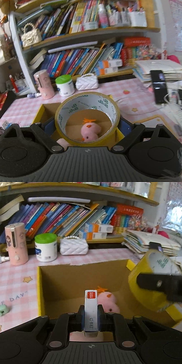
pixel (114,292) depth value	38 centimetres.
range the white purse at (73,246) to the pink plush chick at (108,301)	32 centimetres.
depth at pixel (36,297)	33 centimetres.
the white purse at (73,246) depth	52 centimetres.
the pink cylinder at (16,243) depth value	39 centimetres.
closest between the green-lidded jar at (45,247) and the pink plush chick at (108,301)	The pink plush chick.
the yellow cardboard box at (75,283) depth estimate	31 centimetres.
pixel (165,200) depth from viewpoint	60 centimetres.
